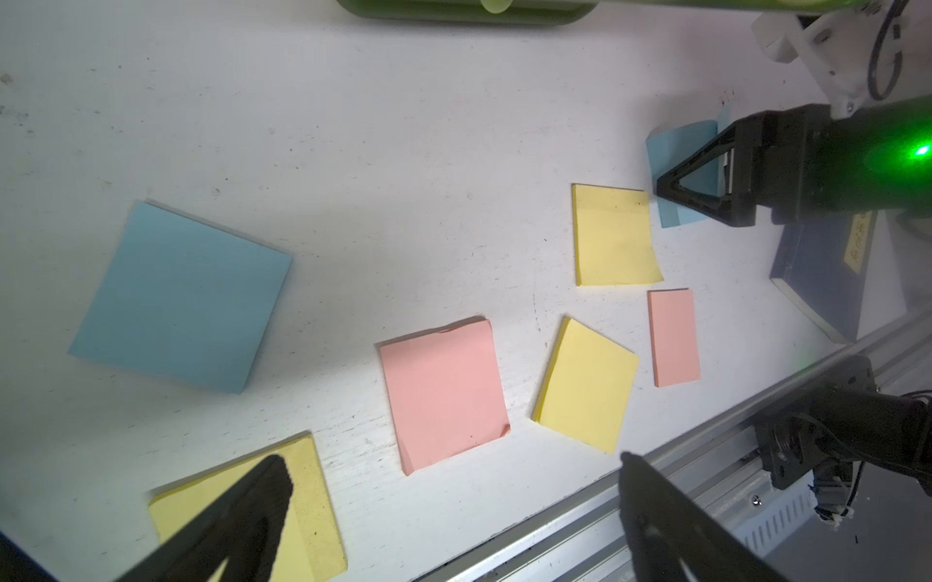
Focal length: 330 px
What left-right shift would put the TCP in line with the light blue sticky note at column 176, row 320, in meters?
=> Seen from the wrist camera, the light blue sticky note at column 176, row 320 is offset from the fingertips by 0.152 meters to the left.
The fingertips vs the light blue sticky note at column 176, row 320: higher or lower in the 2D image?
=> The fingertips are lower in the 2D image.
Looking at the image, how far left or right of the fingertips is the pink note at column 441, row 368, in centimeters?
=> Lining my fingers up with the pink note at column 441, row 368 takes a sideways move of 1.3 centimeters to the left.
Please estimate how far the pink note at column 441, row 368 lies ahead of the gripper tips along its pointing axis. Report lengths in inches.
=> The remaining forward travel before the fingers are even with the pink note at column 441, row 368 is 4.2 inches.
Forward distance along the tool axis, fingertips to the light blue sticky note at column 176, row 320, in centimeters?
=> The forward distance from the fingertips along the approach axis to the light blue sticky note at column 176, row 320 is 8.6 centimeters.
